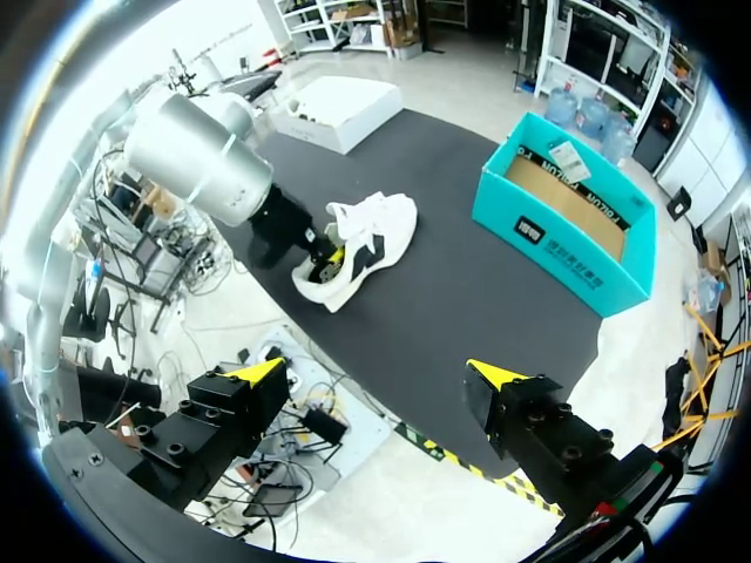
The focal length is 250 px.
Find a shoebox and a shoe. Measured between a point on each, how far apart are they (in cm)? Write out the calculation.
Shoebox: at (552, 196), depth ~ 49.1 cm
Shoe: at (373, 229), depth ~ 45.1 cm
Difference in the image plane ~ 46.3 cm
Depth difference = 49.1 - 45.1 = 4.0 cm
Distance = sqrt(difference in the image plane**2 + depth difference**2) = sqrt(46.3**2 + 4.0**2) = 46.5 cm
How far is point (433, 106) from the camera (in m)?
1.86
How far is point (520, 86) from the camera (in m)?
1.79
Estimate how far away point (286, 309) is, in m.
0.51
